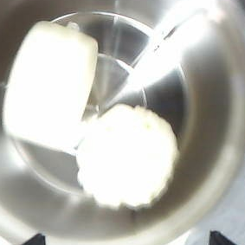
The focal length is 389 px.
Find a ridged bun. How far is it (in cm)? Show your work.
Location: (127, 156)
Endpoints: (112, 208), (140, 107)
Size in pixels = sqrt((140 - 112)**2 + (208 - 107)**2) = 105 px
True size ~ 5.4 cm
Depth = focal length * true size / size in pixels = 389 * 5.4 / 105 = 20.0 cm
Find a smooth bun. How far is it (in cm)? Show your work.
Location: (48, 85)
Endpoints: (33, 142), (66, 26)
Size in pixels = sqrt((66 - 33)**2 + (142 - 26)**2) = 121 px
True size ~ 6.0 cm
Depth = focal length * true size / size in pixels = 389 * 6.0 / 121 = 19.3 cm
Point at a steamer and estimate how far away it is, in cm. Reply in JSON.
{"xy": [205, 187], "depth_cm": 18.1}
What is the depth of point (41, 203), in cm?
20.2
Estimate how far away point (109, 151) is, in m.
0.196
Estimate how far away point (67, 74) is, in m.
0.186
